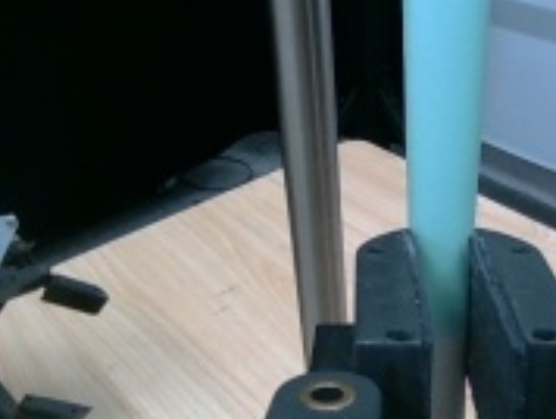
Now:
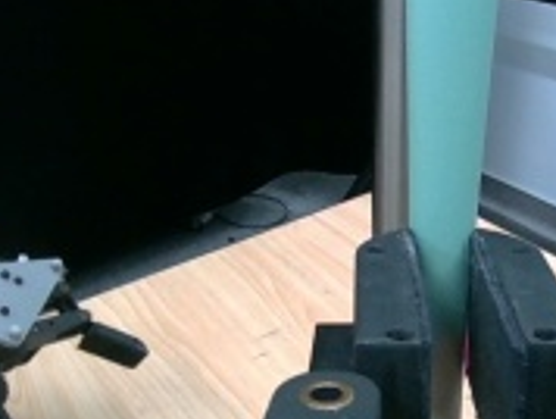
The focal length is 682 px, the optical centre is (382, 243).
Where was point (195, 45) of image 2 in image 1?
[146, 8]
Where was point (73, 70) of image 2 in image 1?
[23, 39]
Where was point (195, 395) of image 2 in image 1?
[160, 350]
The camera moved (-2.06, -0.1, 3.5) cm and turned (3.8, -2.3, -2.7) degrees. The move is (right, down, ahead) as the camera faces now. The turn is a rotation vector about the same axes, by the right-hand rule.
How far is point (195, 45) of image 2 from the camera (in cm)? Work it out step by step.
Same point in image 1: (146, 8)
Lens distortion: small
Corrected for the turn = (146, 8) rotated by (-3.8, 2.3, 2.7) degrees = (191, 50)
Disparity in y = 50 - 45 = 5 px, too small to triangulate
Estimated depth: about 151.9 cm
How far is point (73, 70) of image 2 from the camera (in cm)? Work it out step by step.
Same point in image 1: (23, 39)
Lens distortion: small
Corrected for the turn = (23, 39) rotated by (-3.8, 2.3, 2.7) degrees = (72, 76)
Disparity in y = 76 - 70 = 6 px, too small to triangulate
Estimated depth: about 135.8 cm
